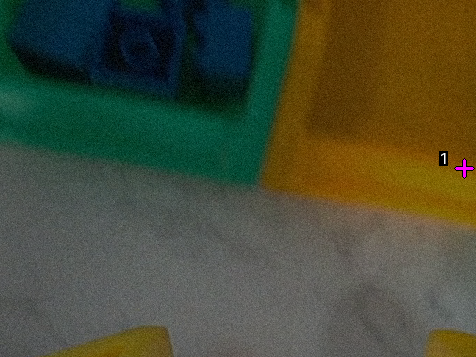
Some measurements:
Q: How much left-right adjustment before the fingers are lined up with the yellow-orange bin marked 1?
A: right by 67 millimeters
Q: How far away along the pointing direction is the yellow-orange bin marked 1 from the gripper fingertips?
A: 131 millimeters
